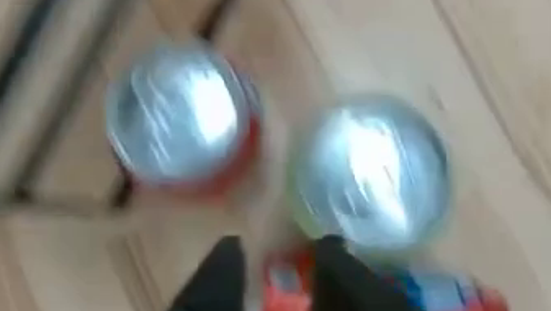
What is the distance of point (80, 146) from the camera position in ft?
1.055

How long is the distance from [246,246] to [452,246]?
0.111 metres

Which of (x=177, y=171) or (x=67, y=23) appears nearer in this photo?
(x=67, y=23)

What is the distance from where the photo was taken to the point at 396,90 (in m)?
0.306

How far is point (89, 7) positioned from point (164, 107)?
43 mm

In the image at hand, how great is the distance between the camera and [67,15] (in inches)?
6.11

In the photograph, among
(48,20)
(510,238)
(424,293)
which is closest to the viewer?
(48,20)

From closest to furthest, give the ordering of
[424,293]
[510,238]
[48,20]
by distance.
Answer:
1. [48,20]
2. [424,293]
3. [510,238]

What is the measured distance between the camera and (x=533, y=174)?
0.292 meters

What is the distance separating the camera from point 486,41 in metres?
0.308

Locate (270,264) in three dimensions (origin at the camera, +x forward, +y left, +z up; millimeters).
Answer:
(293, 3, -61)

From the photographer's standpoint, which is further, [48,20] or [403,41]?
[403,41]

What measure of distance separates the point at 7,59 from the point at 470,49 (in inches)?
9.76

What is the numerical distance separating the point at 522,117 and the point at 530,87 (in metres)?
0.018

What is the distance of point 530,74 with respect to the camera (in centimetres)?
30.4

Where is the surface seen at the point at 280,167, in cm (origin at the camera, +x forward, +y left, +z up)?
(30.8, -0.2, -0.7)

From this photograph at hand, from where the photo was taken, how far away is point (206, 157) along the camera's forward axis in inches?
7.57

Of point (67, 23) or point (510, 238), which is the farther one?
point (510, 238)

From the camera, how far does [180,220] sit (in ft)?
1.011

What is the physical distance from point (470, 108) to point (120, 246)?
215mm

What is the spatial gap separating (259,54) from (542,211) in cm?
17.7

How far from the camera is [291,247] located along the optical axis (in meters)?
0.300

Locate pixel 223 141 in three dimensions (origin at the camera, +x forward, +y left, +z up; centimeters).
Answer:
(19.4, 2.0, 0.5)
